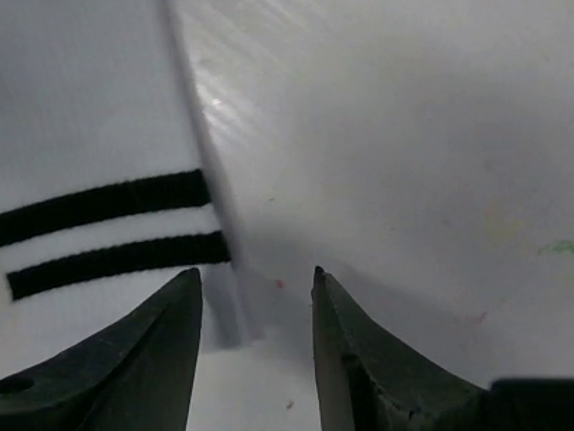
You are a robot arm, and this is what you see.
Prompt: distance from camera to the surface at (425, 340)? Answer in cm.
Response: approximately 16.6 cm

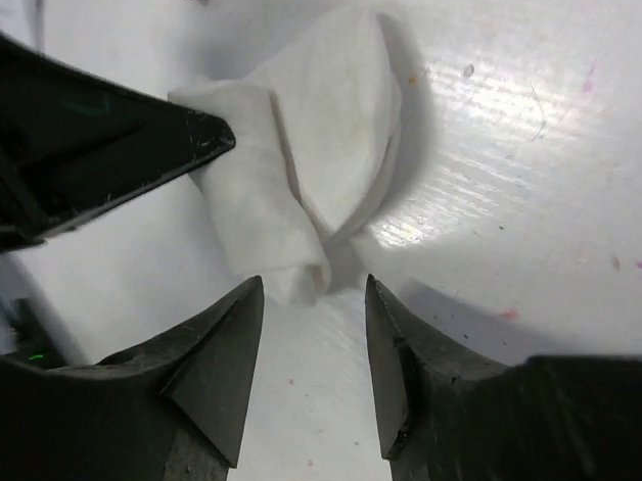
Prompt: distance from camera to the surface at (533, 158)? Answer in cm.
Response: approximately 12.8 cm

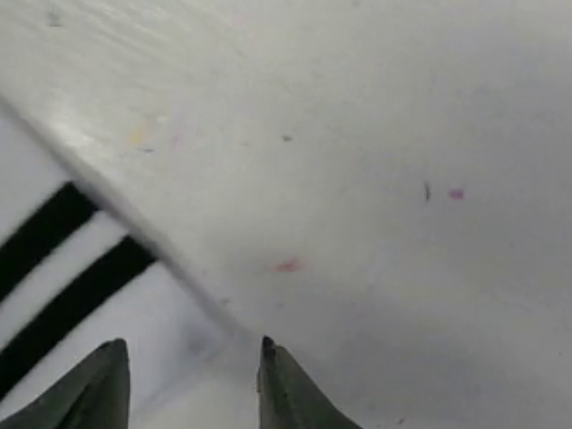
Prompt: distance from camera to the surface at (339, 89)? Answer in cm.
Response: approximately 16.8 cm

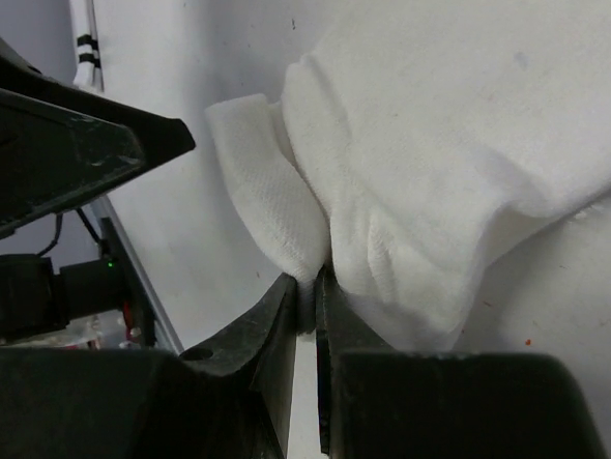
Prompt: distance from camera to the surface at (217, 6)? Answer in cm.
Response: approximately 19.4 cm

